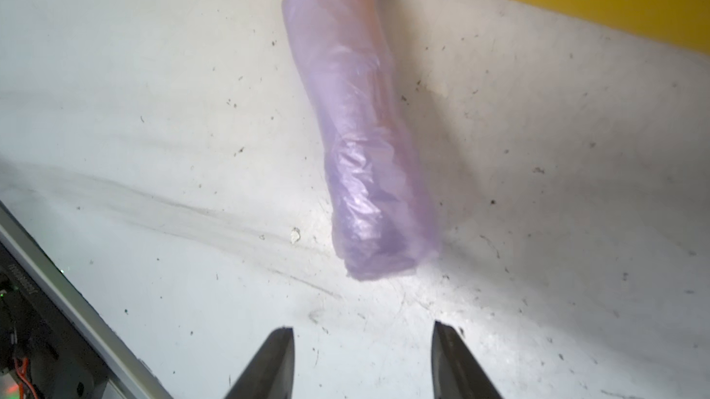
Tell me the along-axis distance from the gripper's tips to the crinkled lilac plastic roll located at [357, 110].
0.052 meters
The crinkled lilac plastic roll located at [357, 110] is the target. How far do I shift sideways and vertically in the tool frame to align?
left 0.003 meters / up 0.050 meters
